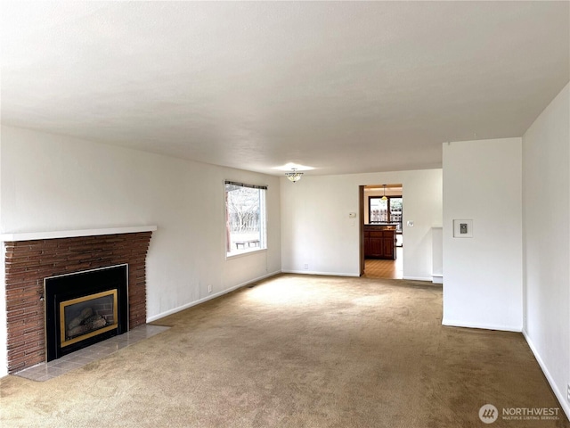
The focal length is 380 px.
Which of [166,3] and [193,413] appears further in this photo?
[193,413]

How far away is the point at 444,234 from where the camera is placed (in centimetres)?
474

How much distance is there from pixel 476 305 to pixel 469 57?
11.5 ft

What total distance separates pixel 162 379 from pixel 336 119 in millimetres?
2780

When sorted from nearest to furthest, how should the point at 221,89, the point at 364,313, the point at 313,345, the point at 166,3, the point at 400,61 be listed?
1. the point at 166,3
2. the point at 400,61
3. the point at 221,89
4. the point at 313,345
5. the point at 364,313

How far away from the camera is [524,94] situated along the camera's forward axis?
2.81 metres

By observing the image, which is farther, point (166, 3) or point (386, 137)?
point (386, 137)

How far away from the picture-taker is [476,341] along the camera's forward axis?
421 cm

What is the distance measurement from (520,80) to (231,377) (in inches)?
126

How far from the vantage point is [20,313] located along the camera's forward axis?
361 cm

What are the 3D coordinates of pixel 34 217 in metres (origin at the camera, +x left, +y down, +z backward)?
(2.47, 0.03, -3.78)

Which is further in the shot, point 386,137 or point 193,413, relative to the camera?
point 386,137

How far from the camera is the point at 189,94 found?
2707 millimetres

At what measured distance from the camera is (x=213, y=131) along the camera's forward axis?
3.90 metres

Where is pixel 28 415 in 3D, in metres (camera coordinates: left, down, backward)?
(1.88, 1.47, -2.80)

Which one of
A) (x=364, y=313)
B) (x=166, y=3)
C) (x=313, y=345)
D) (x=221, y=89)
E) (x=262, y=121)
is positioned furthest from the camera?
(x=364, y=313)

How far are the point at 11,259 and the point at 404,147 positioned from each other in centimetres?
454

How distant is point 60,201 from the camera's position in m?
4.03

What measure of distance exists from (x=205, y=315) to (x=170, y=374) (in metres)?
1.98

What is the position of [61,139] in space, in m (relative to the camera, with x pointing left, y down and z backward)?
(2.37, -0.79, -4.06)

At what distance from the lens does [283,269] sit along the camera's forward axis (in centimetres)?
915

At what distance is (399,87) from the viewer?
260 cm

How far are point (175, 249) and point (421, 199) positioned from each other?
16.3ft
